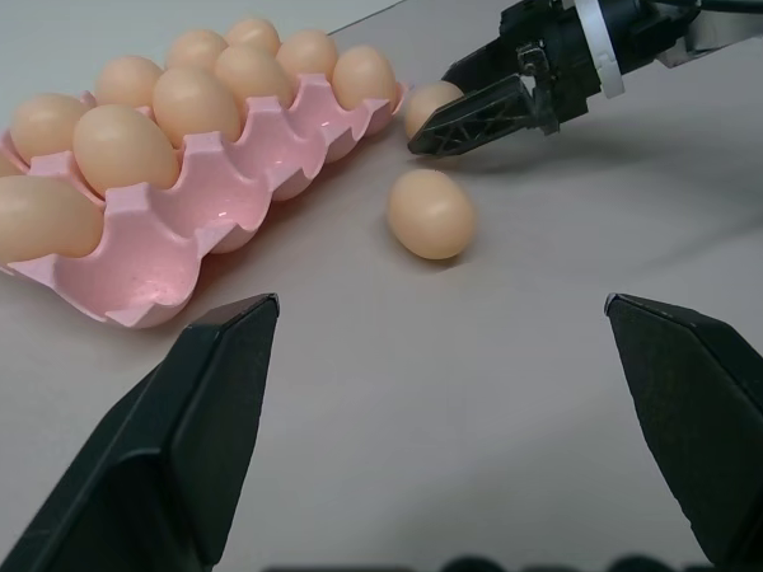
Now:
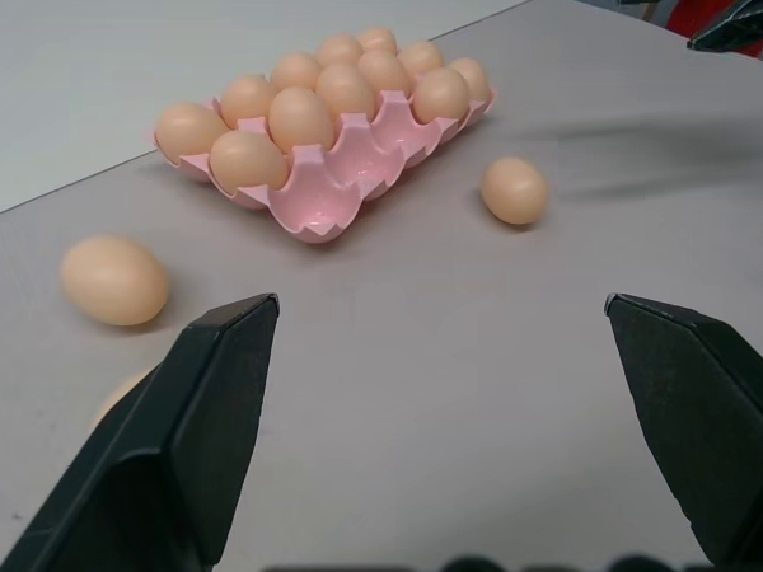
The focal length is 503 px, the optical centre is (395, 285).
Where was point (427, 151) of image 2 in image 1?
[309, 175]
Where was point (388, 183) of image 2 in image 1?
[248, 227]
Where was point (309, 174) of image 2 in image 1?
[131, 228]
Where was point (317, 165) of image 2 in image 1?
[139, 214]
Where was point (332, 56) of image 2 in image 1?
[183, 59]
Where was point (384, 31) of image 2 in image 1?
[260, 23]
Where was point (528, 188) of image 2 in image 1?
[448, 211]
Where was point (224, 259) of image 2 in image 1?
[4, 370]
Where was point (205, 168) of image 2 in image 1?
out of view
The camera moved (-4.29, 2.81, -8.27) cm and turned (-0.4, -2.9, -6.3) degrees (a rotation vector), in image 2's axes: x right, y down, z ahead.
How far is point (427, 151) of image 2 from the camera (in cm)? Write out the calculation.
Same point in image 1: (309, 175)
Lens distortion: small
With the camera's turn undone = (309, 175) rotated by (0.4, 2.9, 6.3) degrees = (348, 165)
Shift in x = 348 - 427 = -79 px
Pixels from centre = 348 - 395 = -47 px
Depth = (focal length * move right - pixels from centre * move ahead) / shift = (503 * (-4.29) - (-47) * (-8.27)) / (-79) = (-2157.87 - 388.69) / (-79) = -2546.56 / (-79) = 32.2 cm
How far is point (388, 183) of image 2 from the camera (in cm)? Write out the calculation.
Same point in image 1: (248, 227)
Lens distortion: small
With the camera's turn undone = (248, 227) rotated by (0.4, 2.9, 6.3) degrees = (282, 210)
Shift in x = 282 - 388 = -106 px
Pixels from centre = 282 - 395 = -113 px
Depth = (focal length * move right - pixels from centre * move ahead) / shift = (503 * (-4.29) - (-113) * (-8.27)) / (-106) = (-2157.87 - 934.51) / (-106) = -3092.38 / (-106) = 29.2 cm
